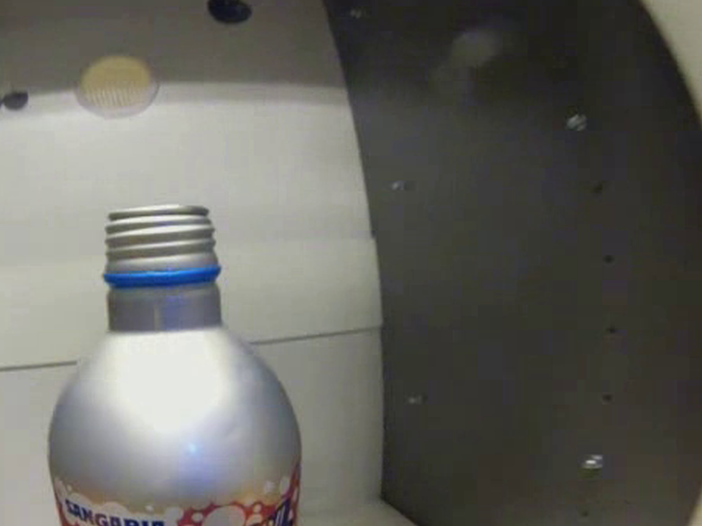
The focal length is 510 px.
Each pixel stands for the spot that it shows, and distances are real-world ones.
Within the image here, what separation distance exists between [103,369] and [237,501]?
42 mm

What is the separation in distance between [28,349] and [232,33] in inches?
12.50

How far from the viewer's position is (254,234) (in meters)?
0.340

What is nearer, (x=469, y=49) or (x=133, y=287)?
(x=133, y=287)

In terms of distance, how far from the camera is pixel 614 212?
0.590 ft

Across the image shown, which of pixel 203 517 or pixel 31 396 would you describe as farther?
pixel 31 396

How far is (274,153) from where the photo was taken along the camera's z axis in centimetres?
35.8

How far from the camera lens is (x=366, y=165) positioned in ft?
1.231

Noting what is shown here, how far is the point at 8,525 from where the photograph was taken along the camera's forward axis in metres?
0.237

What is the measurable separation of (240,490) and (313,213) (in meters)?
0.291

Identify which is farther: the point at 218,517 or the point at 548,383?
the point at 548,383

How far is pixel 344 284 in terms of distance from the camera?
363 millimetres

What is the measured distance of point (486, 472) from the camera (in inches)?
10.00

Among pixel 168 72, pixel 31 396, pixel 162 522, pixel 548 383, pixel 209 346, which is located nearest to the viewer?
pixel 162 522

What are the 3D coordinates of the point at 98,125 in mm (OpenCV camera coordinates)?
(-167, -116, 304)

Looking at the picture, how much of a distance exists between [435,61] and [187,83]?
182 mm

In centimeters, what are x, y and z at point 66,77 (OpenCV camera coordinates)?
(-19.3, -16.4, 29.8)

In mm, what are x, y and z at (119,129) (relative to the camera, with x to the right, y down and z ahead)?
(-154, -111, 310)

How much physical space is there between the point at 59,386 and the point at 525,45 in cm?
34.8

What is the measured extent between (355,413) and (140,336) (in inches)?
11.47

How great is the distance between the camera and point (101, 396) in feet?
0.283

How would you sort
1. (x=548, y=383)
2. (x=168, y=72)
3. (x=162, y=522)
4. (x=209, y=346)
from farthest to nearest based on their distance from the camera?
1. (x=168, y=72)
2. (x=548, y=383)
3. (x=209, y=346)
4. (x=162, y=522)

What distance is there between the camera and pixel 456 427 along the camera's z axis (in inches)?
11.15
